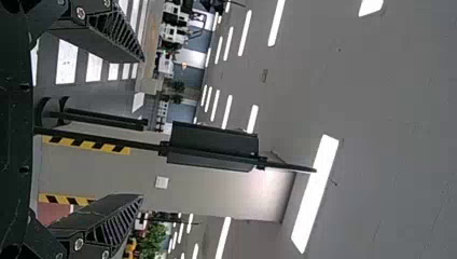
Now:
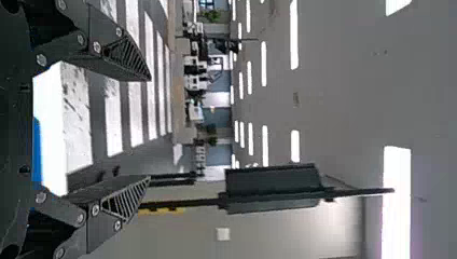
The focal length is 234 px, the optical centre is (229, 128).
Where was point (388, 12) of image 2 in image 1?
[360, 13]
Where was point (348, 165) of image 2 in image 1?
[290, 145]
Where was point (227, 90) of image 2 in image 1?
[205, 51]
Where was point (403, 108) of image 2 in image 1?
[345, 104]
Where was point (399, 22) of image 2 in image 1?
[365, 25]
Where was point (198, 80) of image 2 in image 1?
[176, 32]
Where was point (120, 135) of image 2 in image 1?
[74, 66]
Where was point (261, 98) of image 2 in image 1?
[233, 67]
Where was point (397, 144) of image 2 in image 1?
[331, 134]
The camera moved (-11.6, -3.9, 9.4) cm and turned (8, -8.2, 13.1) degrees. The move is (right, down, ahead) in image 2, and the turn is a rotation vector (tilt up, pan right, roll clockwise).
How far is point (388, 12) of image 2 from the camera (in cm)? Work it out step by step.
Same point in image 1: (360, 13)
Lens distortion: small
Without the rotation = (360, 13) rotated by (-8, 8.2, -13.1) degrees = (369, 13)
Disparity in x = 369 - 388 = -19 px
Pixels from centre = 369 - 229 = 140 px
Depth = (focal length * move right - pixels from centre * move ahead) / disparity = (234 * (-11.6) - 140 * 9.4) / (-19) = (-2714.4 - 1316) / (-19) = -4030.4 / (-19) = 212.1 cm
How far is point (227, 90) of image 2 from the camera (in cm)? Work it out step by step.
Same point in image 1: (205, 51)
Lens distortion: small
Without the rotation = (205, 51) rotated by (-8, 8.2, -13.1) degrees = (226, 89)
Disparity in x = 226 - 227 = -1 px, too small to triangulate
Depth by eye ≈ 1224.9 cm
